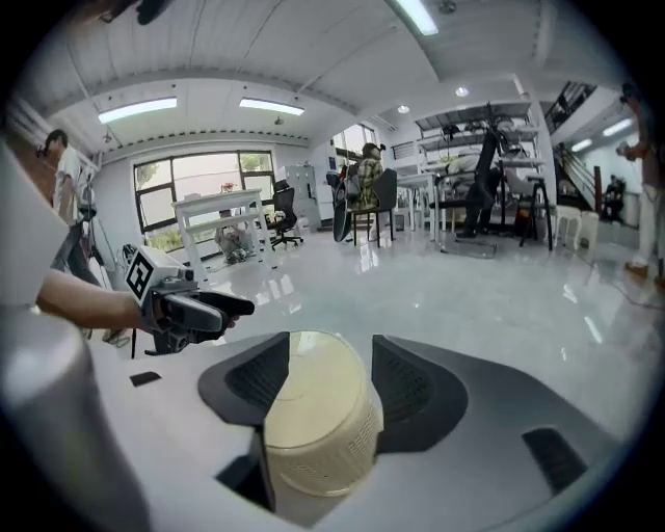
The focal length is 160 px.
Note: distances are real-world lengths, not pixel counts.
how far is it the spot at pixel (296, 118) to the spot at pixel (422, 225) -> Somewhere around 3.78 meters.
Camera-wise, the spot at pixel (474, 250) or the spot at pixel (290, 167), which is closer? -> The spot at pixel (474, 250), it seems.
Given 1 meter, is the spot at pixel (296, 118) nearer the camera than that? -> No.
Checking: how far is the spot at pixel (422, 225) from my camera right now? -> Around 2.40 meters.
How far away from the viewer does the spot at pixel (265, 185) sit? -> 4.06 meters or so.
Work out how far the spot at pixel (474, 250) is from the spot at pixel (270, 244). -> About 1.93 meters.
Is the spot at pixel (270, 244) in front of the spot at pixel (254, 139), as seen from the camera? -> Yes.
